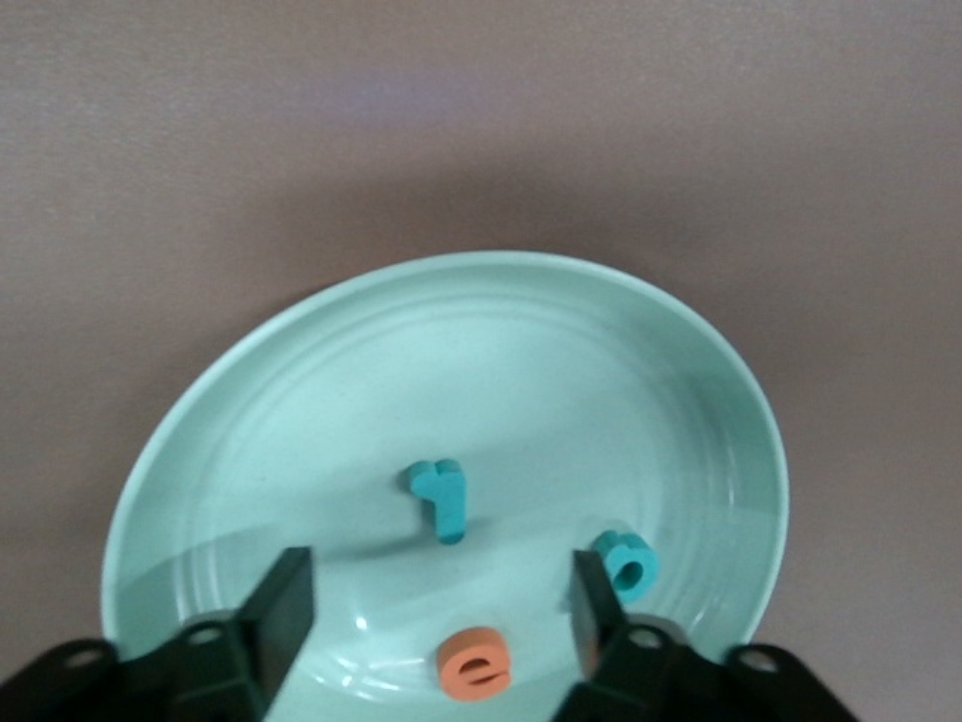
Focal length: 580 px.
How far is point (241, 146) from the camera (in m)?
0.146
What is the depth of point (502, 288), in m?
0.154
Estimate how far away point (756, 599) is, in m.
0.195
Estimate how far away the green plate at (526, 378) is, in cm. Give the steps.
Actual size ~ 18.5 cm
Edge pixels: (125, 486), (786, 486)
Size in the image = 786 - 125 = 661 px
Depth = focal length * actual size / size in the image = 580 * 18.5 / 661 = 16.2 cm
